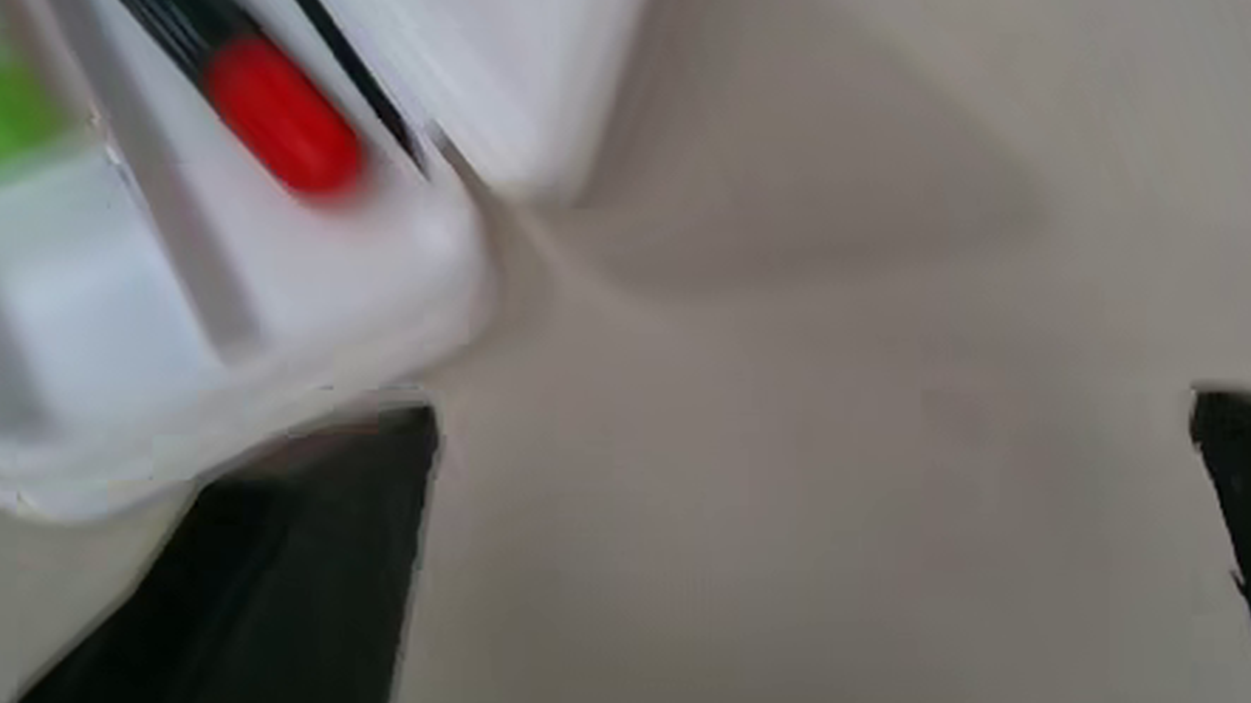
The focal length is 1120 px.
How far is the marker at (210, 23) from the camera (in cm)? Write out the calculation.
Actual size ≈ 1.6 cm
Edge pixels: (173, 58), (235, 1)
Size in the image = √((235 − 173)² + (58 − 1)²) = 84 px
Distance from the camera = focal length × actual size ÷ size in the image = 1120 × 1.6 ÷ 84 = 21.3 cm
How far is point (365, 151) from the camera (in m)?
0.21
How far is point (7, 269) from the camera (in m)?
0.19
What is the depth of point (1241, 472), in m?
0.10
